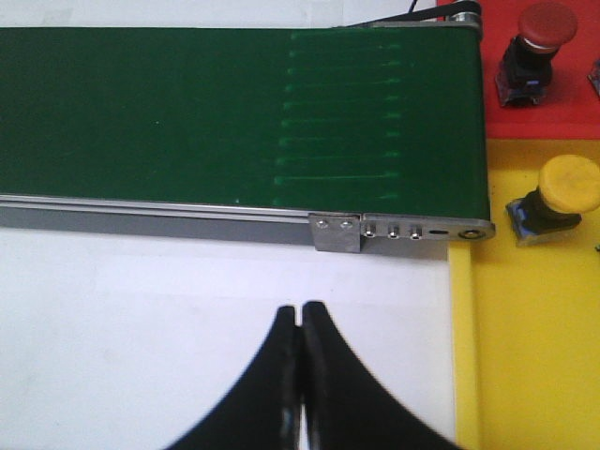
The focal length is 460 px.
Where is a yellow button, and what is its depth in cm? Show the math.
Position in the image: (569, 177)
Edges: (569, 155), (569, 213)
Apparent size = 213 - 155 = 58 px
Actual size: about 3.7 cm
Depth = focal length * actual size / apparent size = 460 * 3.7 / 58 = 29.3 cm
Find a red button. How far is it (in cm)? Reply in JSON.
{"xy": [548, 22], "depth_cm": 31.7}
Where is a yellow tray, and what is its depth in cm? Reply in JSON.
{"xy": [526, 313], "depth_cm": 32.0}
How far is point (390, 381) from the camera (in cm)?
31.5
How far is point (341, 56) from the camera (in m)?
0.338
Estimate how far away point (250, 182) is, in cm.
30.7
